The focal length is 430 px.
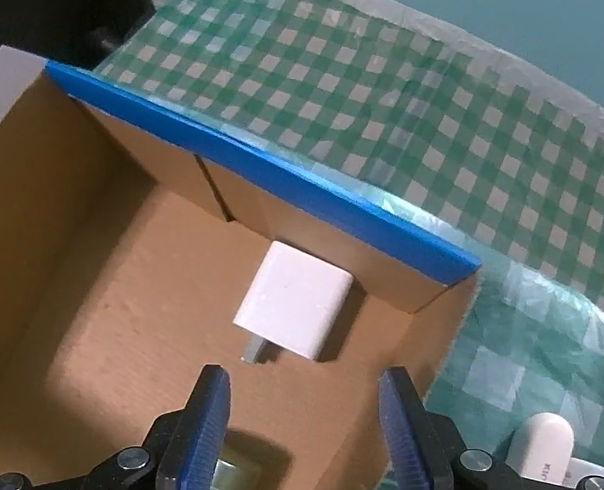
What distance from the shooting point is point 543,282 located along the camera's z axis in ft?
0.79

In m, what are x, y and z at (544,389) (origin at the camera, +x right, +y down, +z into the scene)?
(0.149, 0.086, 0.222)

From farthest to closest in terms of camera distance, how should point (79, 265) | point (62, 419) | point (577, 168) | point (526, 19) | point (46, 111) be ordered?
point (577, 168) → point (526, 19) → point (79, 265) → point (62, 419) → point (46, 111)

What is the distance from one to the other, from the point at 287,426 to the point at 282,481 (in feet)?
0.11

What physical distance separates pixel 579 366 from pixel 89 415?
0.31m

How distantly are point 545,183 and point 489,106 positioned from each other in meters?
0.16

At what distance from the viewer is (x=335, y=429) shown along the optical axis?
0.22 m

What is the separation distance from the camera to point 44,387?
9.26 inches

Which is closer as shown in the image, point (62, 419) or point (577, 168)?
point (62, 419)

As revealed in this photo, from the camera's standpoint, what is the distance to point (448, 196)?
0.62m

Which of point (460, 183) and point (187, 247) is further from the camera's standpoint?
point (460, 183)

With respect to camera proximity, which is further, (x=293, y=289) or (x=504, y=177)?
(x=504, y=177)

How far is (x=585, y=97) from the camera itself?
0.61 meters

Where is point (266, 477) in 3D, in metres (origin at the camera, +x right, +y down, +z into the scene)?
(-0.020, 0.129, 0.214)

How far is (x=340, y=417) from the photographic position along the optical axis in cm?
22.4

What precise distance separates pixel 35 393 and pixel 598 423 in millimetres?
371

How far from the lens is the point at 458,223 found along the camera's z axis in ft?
2.00

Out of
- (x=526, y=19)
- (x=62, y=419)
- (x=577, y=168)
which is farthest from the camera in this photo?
(x=577, y=168)

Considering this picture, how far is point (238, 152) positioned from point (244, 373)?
0.435 feet

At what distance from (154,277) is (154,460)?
19.3 cm

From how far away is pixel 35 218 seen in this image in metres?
0.22

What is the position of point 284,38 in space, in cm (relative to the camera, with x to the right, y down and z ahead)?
(-3.2, -38.9, 74.4)

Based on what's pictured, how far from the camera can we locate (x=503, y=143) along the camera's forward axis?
642 mm
